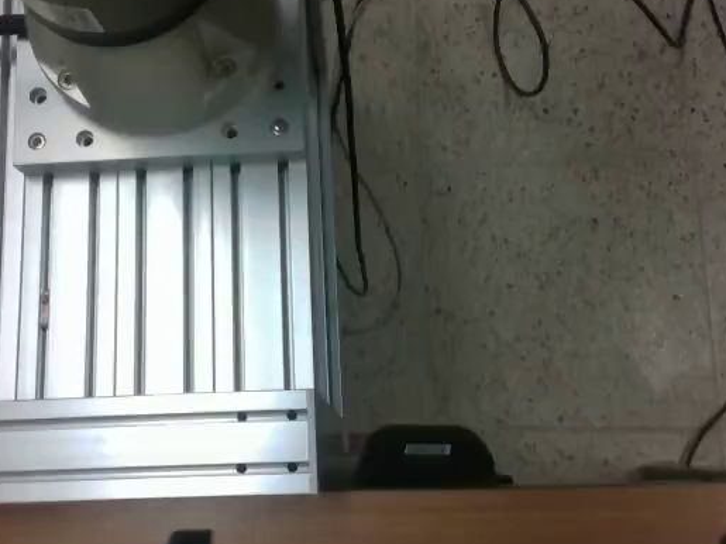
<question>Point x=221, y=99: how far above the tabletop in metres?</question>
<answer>0.038</answer>
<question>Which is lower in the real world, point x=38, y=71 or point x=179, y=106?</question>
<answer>point x=38, y=71</answer>
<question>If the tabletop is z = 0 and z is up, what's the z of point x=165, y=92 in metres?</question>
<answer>0.067</answer>
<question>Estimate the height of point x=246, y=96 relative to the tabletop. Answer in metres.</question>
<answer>0.025</answer>
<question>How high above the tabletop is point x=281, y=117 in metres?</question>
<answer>0.020</answer>
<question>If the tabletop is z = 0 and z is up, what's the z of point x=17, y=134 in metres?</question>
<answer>0.025</answer>
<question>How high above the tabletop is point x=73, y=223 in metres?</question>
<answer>0.000</answer>
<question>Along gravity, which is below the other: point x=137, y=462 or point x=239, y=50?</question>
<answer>point x=137, y=462</answer>
